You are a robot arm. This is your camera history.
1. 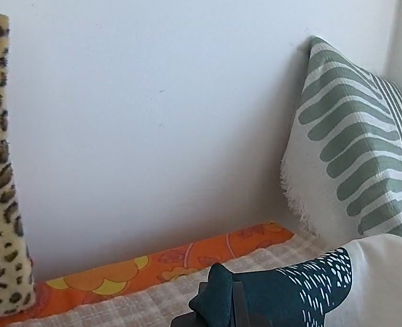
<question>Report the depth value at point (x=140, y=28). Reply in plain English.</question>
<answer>Approximately 382 mm.</answer>
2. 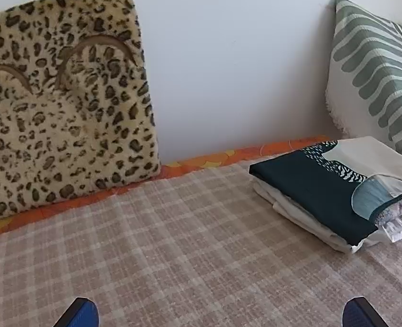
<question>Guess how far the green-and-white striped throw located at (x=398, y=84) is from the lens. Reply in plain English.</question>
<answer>It's roughly 614 mm from the lens.</answer>
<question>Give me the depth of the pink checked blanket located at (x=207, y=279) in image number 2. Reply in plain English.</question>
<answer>Looks like 301 mm.</answer>
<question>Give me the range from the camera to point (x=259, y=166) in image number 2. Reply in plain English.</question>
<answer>It's roughly 450 mm from the lens.</answer>
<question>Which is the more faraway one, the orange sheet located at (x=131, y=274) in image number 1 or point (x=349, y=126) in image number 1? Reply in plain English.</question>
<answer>Point (x=349, y=126) in image number 1 is further.</answer>
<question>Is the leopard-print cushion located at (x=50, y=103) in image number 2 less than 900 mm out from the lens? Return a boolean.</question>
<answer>true</answer>
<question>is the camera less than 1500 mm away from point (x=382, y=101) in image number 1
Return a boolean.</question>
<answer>true</answer>
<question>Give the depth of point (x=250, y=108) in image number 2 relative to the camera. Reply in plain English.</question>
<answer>Roughly 710 mm.</answer>
